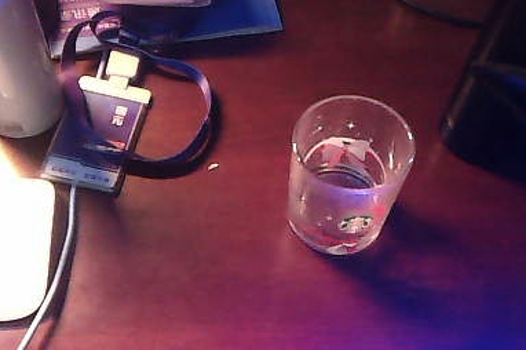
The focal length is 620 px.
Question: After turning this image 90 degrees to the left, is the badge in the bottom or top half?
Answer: Bottom

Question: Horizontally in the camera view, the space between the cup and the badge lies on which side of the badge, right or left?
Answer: Right

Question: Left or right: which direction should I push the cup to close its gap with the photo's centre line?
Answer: Left

